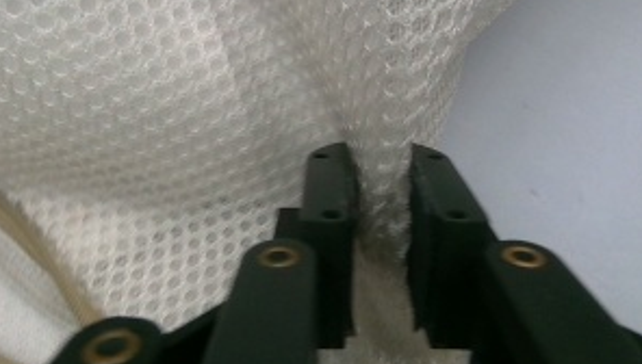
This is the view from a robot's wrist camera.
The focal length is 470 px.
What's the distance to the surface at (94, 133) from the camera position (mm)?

127 millimeters

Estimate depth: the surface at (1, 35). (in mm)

131 millimeters

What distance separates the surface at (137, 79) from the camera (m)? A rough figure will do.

0.13 meters

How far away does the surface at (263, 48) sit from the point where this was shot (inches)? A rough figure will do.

5 inches

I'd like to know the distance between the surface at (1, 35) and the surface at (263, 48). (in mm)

76 millimeters

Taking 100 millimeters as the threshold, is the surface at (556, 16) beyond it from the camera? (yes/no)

yes

